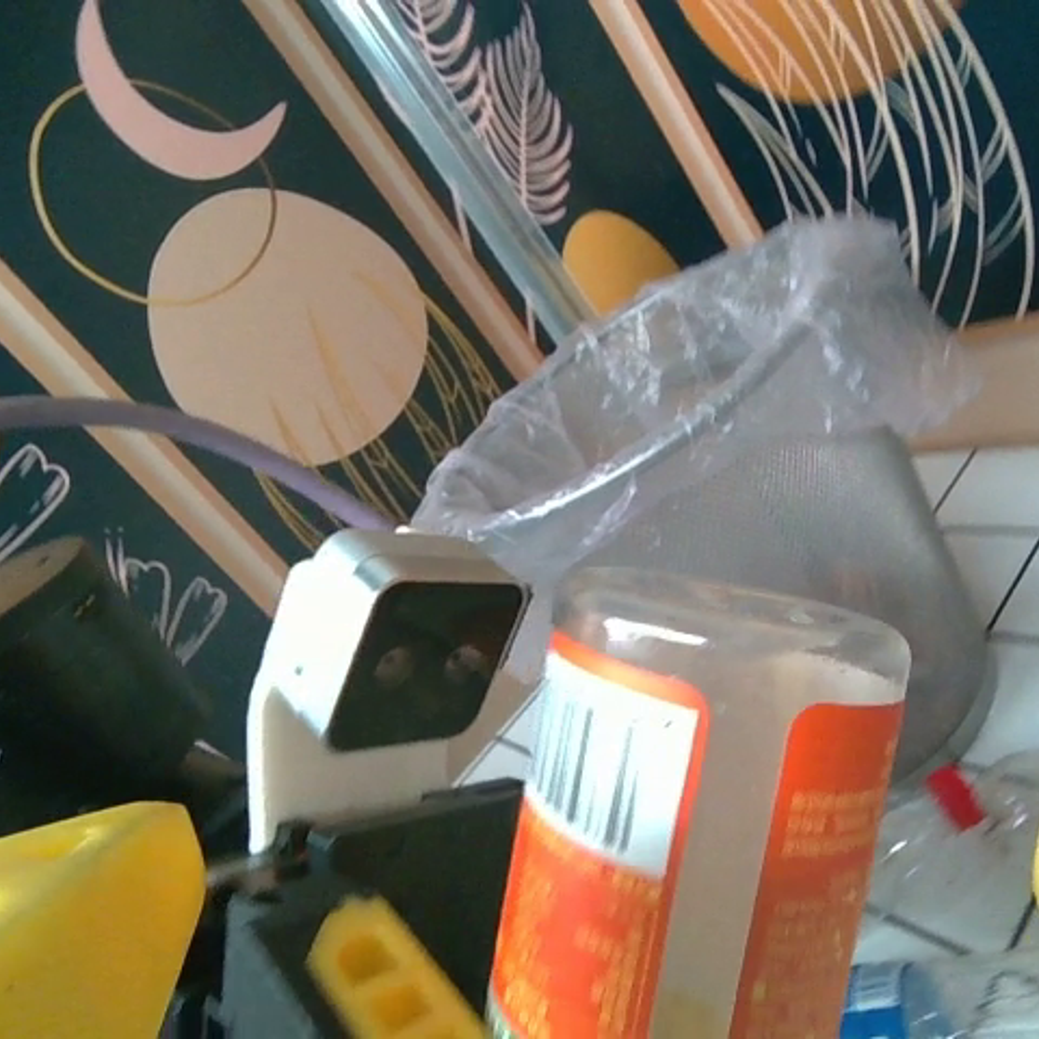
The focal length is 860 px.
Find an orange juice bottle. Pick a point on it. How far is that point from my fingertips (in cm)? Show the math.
Where the fingertips would meet: pixel (615, 844), depth ≈ 9.3 cm
Orange juice bottle: pixel (719, 724), depth ≈ 11.5 cm
Ahead = object depth - fingertip depth = 11.5 - 9.3 = 2.2 cm
Right of the fingertips ≈ 1.5 cm
Down from the fingertips ≈ -0.8 cm
Total distance = √(ahead² + right² + down²) = √(2.2² + 1.5² + (-0.8)²) = 2.8 cm
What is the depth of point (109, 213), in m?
0.695
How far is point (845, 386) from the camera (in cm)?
38.3
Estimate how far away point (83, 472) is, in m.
0.686
